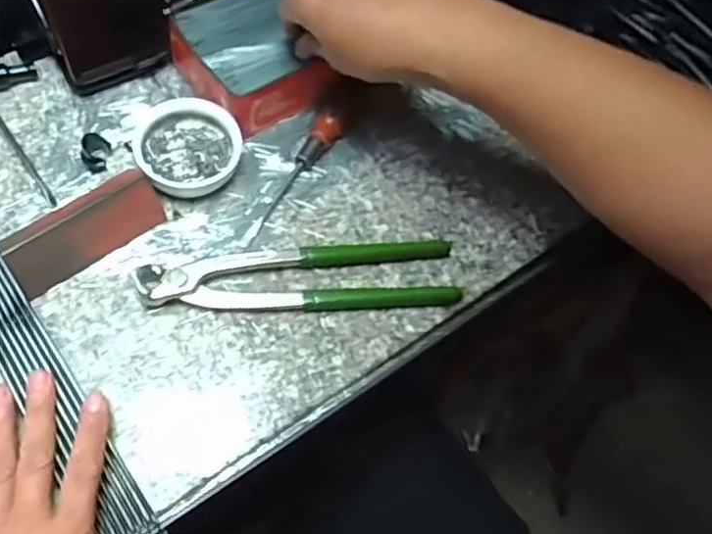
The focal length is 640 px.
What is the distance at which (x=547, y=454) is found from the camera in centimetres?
120.0

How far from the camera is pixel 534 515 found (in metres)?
1.214

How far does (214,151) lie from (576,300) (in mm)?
674

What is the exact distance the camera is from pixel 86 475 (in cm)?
31.5

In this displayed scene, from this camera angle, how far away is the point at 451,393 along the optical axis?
39.45 inches

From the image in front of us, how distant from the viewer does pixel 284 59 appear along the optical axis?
1.499 feet

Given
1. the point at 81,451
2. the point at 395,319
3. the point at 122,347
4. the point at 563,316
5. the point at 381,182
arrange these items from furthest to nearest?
the point at 563,316 > the point at 381,182 > the point at 395,319 > the point at 122,347 > the point at 81,451

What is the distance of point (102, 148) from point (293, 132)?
142 millimetres

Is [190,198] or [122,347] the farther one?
[190,198]

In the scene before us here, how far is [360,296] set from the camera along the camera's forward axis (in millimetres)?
417

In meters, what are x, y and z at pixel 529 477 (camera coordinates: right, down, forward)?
(0.277, 0.359, 1.221)

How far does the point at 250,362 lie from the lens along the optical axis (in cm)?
38.8

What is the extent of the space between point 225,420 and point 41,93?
285mm

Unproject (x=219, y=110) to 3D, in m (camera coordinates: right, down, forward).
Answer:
(-0.097, -0.110, 0.434)

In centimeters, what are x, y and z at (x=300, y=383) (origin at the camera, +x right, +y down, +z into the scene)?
(-3.6, 6.9, 39.0)

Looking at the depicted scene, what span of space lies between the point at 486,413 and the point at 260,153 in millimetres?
689

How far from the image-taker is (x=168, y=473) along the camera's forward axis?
0.350m

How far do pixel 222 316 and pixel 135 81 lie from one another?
208 millimetres

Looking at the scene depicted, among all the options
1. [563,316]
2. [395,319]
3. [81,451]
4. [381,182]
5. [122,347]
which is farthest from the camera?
[563,316]

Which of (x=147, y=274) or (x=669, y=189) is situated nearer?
(x=669, y=189)

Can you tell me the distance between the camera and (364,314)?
0.420 metres

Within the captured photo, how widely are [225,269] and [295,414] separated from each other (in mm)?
98

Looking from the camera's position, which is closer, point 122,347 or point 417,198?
point 122,347
